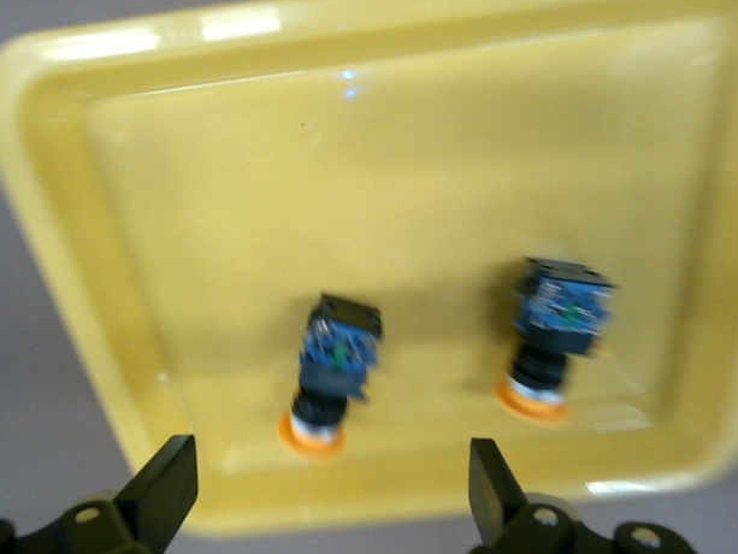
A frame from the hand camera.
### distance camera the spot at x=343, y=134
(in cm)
20.8

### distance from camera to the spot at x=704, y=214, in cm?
22.6

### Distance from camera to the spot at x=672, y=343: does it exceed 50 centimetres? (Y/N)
N

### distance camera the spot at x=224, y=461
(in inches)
11.1

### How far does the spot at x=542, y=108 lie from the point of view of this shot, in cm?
20.5

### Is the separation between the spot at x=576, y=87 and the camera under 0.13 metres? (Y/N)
N

